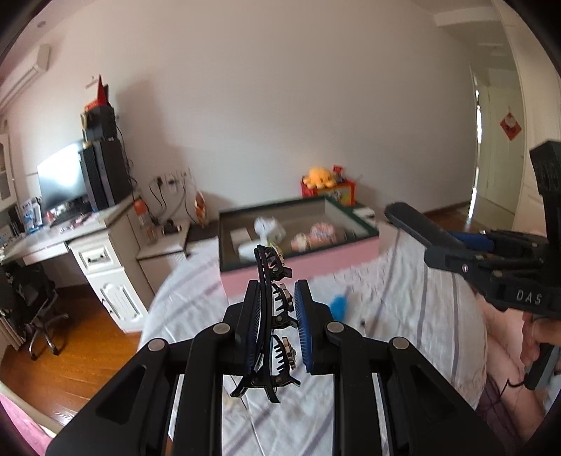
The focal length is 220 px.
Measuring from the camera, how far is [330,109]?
132.0 centimetres

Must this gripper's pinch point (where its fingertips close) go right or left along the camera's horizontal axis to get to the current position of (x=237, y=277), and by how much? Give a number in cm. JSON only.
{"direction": "left", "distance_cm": 5.6}

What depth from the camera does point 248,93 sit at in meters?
1.160

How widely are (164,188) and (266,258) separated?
4.465ft

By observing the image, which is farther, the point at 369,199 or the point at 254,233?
the point at 369,199

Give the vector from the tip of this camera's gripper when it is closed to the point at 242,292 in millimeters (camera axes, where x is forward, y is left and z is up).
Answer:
(199, 52, -61)

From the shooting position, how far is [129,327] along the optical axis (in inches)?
39.58

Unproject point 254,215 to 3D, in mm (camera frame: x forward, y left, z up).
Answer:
(528, 53, 38)

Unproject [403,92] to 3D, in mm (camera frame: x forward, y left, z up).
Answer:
(1361, -1130, 1220)

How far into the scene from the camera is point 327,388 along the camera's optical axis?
0.178 metres

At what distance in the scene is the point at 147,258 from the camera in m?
1.030

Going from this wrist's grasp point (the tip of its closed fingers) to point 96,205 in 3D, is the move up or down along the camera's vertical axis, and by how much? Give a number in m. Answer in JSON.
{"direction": "up", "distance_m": 0.175}

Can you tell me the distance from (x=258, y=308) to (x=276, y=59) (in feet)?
5.033

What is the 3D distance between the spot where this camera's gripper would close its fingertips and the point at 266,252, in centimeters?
2.3

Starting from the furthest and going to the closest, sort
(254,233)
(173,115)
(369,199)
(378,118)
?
1. (369,199)
2. (378,118)
3. (173,115)
4. (254,233)

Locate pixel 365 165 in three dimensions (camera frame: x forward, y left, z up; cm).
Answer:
(156.2, -71.7, 52.0)

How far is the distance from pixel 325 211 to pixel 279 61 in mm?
1202

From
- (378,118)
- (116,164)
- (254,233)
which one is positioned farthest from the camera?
(378,118)

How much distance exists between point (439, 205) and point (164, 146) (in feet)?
9.060

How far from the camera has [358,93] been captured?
4.283 feet

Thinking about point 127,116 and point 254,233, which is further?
point 127,116

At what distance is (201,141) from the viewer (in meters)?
1.215

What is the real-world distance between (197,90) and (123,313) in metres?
1.411

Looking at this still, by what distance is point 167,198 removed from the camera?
1.282m

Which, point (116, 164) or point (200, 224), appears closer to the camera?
point (116, 164)

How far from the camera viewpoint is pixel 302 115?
4.275 feet

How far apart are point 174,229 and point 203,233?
0.602 ft
